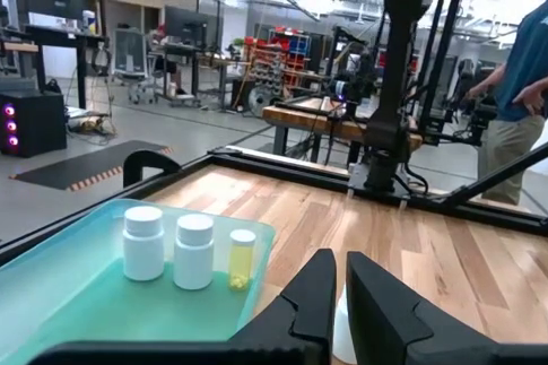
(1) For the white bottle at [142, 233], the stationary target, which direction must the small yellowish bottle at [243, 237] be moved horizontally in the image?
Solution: left
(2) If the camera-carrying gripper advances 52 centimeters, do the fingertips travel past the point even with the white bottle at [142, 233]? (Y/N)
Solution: Y
